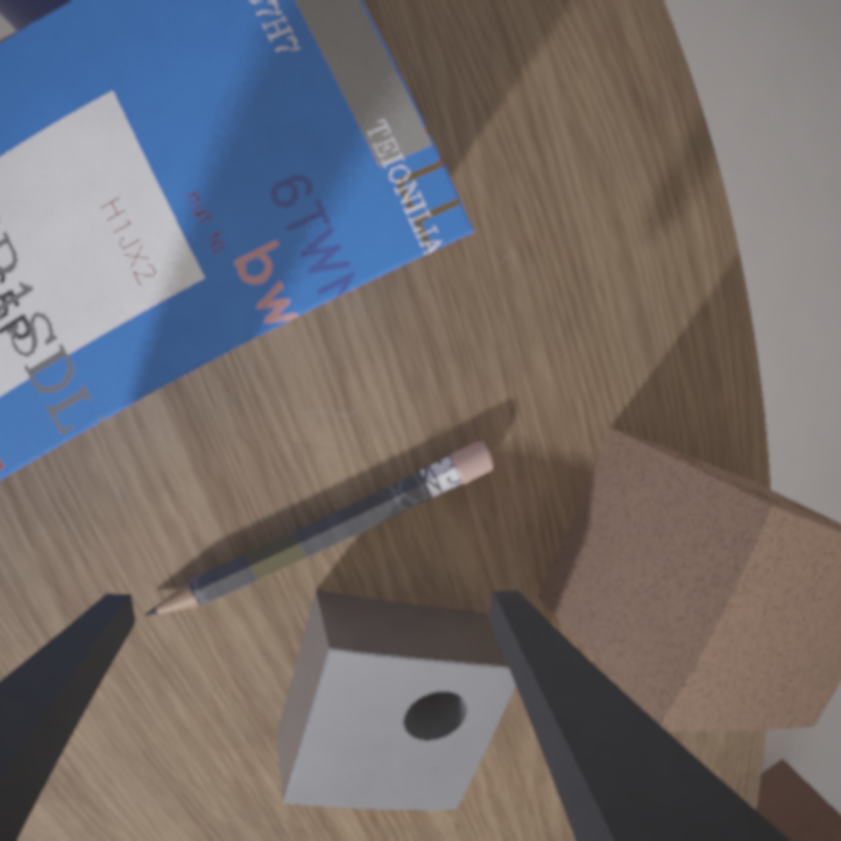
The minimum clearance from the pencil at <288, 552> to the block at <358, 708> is 0.013 m.
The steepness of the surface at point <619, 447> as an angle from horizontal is 90 degrees.
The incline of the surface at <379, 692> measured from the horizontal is 0 degrees.
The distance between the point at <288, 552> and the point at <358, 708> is 0.048 m.
